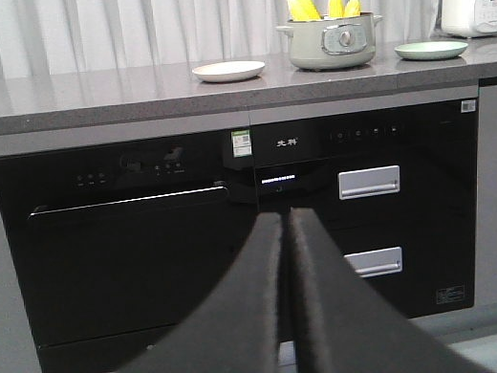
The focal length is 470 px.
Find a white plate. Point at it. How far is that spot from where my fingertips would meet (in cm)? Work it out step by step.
Where the fingertips would meet: at (283, 241), depth ≈ 12.0 cm
White plate: at (218, 74), depth ≈ 118.9 cm
Ahead = object depth - fingertip depth = 118.9 - 12.0 = 106.9 cm
Right of the fingertips ≈ -16.1 cm
Down from the fingertips ≈ -15.2 cm
Total distance = sqrt(ahead^2 + right^2 + down^2) = sqrt(106.9^2 + (-16.1)^2 + (-15.2)^2) = 109.2 cm
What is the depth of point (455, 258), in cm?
132.5
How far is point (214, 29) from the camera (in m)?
1.679
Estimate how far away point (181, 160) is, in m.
1.129
